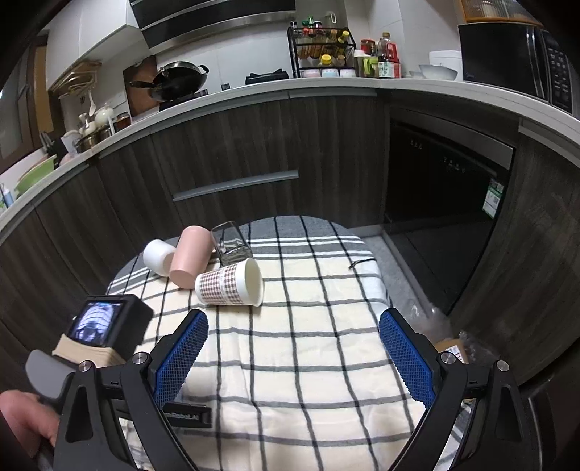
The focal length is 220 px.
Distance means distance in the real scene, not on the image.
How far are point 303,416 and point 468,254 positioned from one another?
0.571 metres

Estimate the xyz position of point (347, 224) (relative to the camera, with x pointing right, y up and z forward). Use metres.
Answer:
(0.271, 0.126, 1.102)

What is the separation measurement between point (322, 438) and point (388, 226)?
100.3cm

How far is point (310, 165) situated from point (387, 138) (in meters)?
0.361

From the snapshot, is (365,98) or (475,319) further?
(365,98)

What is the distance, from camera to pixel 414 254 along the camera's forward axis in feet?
2.627

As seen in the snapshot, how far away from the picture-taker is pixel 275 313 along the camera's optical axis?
32.5cm

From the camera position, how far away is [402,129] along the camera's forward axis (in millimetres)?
679

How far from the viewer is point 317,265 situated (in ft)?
1.292

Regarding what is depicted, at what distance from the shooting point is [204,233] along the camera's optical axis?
0.406 meters

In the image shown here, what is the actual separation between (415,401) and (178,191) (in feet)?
3.518

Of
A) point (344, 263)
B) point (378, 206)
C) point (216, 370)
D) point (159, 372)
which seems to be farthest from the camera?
point (378, 206)

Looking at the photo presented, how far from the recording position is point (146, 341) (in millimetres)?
292

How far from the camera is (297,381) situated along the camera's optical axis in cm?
24.0

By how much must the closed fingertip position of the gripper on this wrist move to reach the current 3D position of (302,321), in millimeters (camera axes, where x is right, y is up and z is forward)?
(12, -66, 179)

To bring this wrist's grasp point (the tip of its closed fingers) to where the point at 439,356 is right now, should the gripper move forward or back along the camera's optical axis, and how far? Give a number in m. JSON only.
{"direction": "back", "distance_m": 0.063}

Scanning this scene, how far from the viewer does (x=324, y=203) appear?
1.021m

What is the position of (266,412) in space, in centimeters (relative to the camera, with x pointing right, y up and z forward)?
(-3.2, -19.0, 20.8)

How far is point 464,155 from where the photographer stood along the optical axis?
16.30 inches

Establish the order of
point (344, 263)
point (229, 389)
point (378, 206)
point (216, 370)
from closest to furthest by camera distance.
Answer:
point (229, 389) → point (216, 370) → point (344, 263) → point (378, 206)

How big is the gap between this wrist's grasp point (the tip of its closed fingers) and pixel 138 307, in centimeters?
12.1

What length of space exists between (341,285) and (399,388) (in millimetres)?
185

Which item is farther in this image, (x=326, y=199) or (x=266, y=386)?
(x=326, y=199)

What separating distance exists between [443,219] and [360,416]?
2.019 ft

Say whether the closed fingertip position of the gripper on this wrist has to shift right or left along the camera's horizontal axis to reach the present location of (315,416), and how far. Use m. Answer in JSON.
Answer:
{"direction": "right", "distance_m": 0.024}

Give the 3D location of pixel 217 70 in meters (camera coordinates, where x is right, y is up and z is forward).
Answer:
(-0.469, 1.093, 0.986)

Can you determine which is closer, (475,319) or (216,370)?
(216,370)
